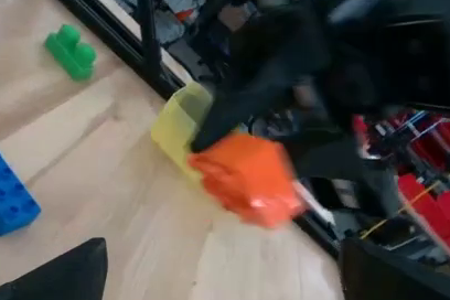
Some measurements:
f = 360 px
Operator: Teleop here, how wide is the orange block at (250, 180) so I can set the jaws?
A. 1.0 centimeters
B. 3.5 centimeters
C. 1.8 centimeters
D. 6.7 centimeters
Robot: B
